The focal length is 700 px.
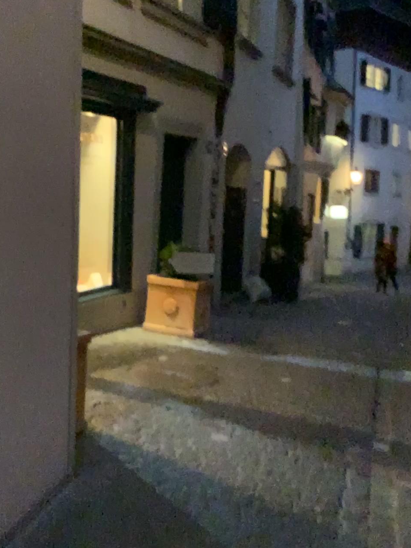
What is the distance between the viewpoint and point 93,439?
361 cm

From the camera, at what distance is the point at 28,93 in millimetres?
2497

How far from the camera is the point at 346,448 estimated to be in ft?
12.6

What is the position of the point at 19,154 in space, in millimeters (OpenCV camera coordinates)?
(-670, -429, 2455)

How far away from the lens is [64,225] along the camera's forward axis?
2.70m

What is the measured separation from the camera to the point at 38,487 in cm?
280

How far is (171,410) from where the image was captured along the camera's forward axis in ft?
13.7

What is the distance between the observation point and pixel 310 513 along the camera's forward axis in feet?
9.83

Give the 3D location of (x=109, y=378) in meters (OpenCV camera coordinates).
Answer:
(-0.65, 0.71, 4.73)

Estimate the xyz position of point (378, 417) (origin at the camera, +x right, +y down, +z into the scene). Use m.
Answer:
(1.07, 0.88, 4.41)

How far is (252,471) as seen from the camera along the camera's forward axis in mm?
3386

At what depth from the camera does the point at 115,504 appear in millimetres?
2892
